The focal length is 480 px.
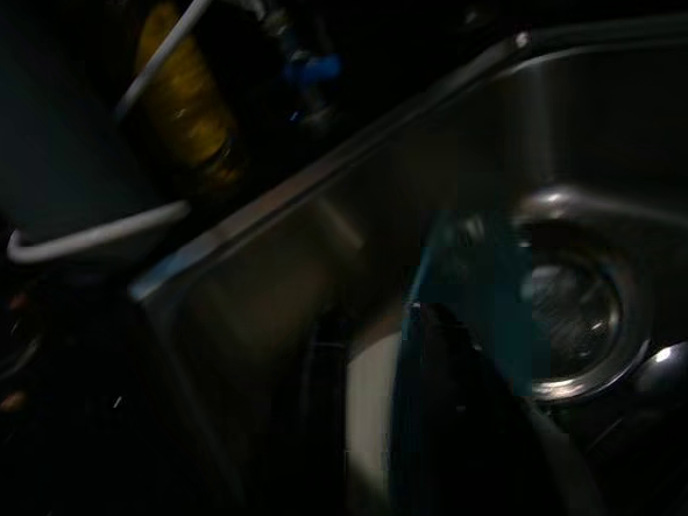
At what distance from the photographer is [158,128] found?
41.0 centimetres

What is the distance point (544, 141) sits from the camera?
496 millimetres

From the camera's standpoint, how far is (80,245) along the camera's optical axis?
1.086 feet

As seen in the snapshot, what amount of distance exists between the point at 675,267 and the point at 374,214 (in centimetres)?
27.5

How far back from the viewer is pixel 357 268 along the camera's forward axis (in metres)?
0.449

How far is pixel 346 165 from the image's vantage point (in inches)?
16.27

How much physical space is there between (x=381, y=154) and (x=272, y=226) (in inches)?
4.75

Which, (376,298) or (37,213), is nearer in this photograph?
(37,213)

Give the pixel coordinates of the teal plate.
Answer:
(474,294)

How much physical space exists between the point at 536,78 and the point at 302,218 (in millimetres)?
275

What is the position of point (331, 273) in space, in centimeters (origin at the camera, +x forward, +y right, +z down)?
(43.5, -1.2, 1.4)

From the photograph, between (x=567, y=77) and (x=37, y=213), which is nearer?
(x=37, y=213)

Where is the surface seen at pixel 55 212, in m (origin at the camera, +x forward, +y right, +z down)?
(0.334, -0.202, -0.032)

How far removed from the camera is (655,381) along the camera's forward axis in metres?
0.357

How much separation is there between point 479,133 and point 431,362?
17.17 inches

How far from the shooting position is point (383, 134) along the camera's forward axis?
42.6 cm

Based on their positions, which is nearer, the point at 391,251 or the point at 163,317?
the point at 163,317

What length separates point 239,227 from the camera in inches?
14.85
